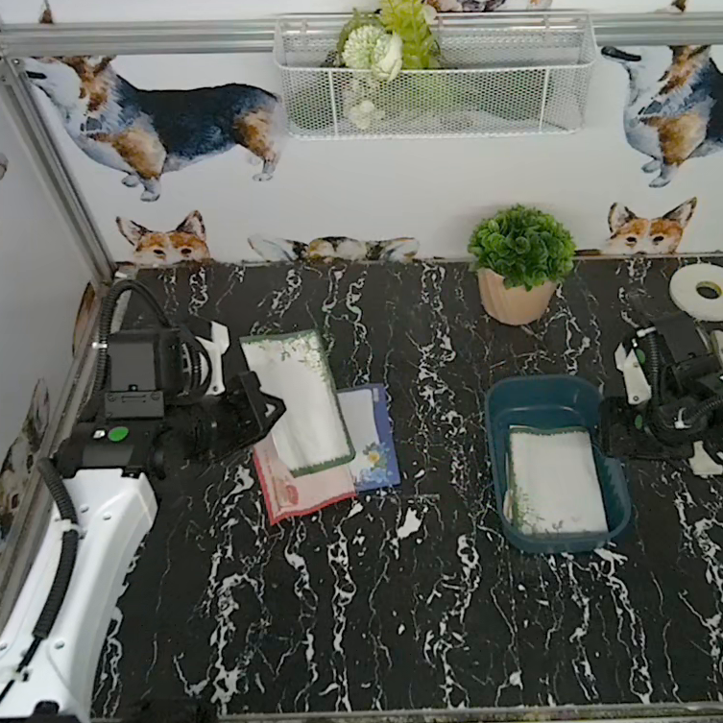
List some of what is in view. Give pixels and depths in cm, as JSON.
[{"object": "beige ribbed plant pot", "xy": [516, 305], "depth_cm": 109.6}, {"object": "white tape roll", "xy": [683, 292], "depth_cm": 119.4}, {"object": "green artificial potted plant", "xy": [525, 247], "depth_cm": 101.8}]
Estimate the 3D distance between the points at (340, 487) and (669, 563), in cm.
43.4
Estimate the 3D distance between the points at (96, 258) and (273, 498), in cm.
56.3
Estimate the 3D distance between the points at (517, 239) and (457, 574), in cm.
46.0
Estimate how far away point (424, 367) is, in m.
1.10
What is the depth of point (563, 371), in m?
1.09
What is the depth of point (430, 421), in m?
1.03
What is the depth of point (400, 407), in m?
1.05
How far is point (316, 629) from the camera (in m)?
0.85
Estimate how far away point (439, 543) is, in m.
0.92
